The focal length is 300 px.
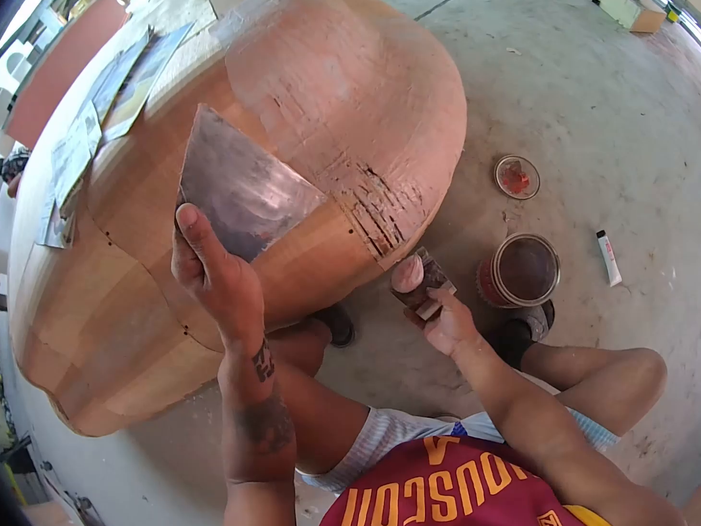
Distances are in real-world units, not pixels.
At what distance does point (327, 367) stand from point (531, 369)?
516mm

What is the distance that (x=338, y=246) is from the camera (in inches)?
18.24

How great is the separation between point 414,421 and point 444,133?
50.7cm

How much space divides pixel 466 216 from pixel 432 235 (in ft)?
0.382

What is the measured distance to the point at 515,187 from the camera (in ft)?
2.433

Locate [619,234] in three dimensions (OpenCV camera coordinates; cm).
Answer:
(84.3, -8.4, 63.7)

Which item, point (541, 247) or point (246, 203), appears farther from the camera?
point (541, 247)

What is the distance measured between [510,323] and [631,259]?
1.636ft

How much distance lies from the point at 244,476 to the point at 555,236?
2.963 ft

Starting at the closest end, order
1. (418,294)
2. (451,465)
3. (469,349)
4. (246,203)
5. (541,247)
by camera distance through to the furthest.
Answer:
(246,203) < (451,465) < (469,349) < (418,294) < (541,247)

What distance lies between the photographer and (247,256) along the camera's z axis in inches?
9.82

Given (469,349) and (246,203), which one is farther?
(469,349)

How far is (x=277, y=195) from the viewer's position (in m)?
0.247

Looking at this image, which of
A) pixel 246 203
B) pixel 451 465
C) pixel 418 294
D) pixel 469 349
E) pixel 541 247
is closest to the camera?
pixel 246 203

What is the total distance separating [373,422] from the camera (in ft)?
1.358

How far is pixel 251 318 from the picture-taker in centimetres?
23.8

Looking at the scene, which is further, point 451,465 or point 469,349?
point 469,349

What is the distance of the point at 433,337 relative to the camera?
1.567 ft

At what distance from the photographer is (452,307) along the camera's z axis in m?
0.455

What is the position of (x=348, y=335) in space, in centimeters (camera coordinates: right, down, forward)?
(-0.8, 18.6, 74.3)

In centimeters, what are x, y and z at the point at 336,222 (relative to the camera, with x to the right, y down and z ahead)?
(-2.1, -6.0, 44.4)

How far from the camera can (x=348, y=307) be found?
0.780 metres

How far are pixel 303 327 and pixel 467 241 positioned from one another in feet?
1.610
